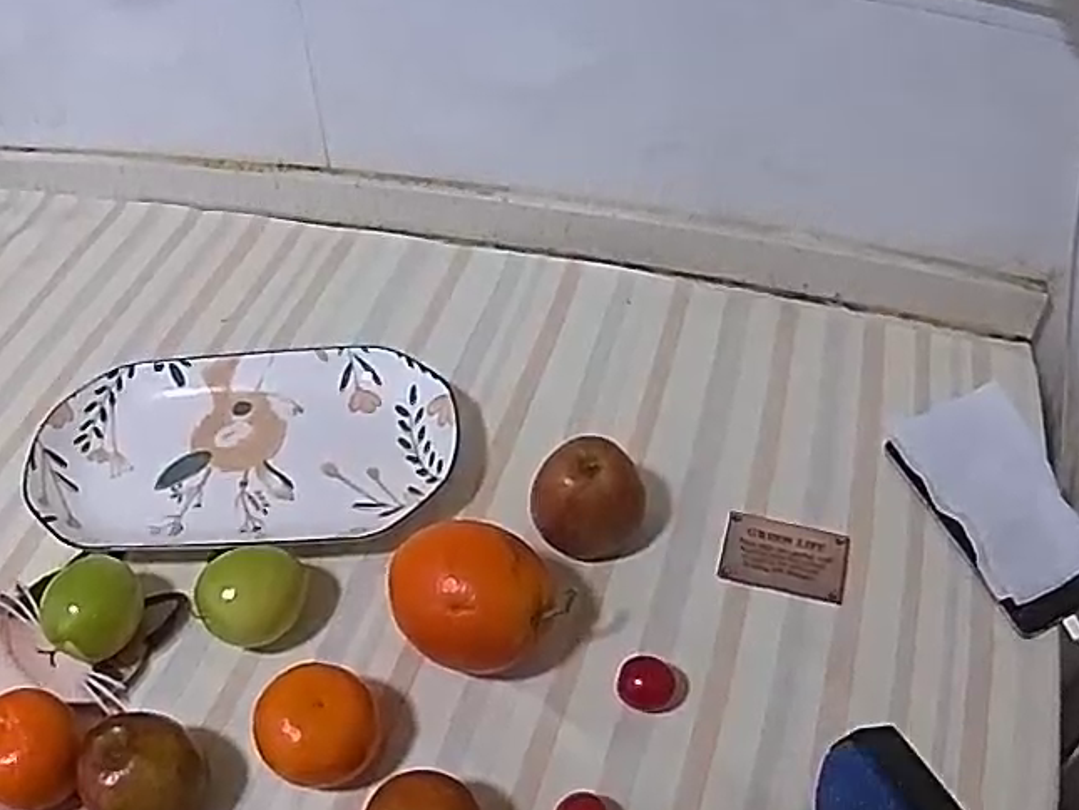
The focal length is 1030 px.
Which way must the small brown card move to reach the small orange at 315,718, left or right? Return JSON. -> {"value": "left"}
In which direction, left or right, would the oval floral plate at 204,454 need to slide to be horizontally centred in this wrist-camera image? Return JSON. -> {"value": "right"}
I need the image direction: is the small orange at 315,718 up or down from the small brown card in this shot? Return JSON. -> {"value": "down"}
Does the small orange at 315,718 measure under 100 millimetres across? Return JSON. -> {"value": true}
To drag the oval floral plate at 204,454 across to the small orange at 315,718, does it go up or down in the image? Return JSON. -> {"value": "down"}
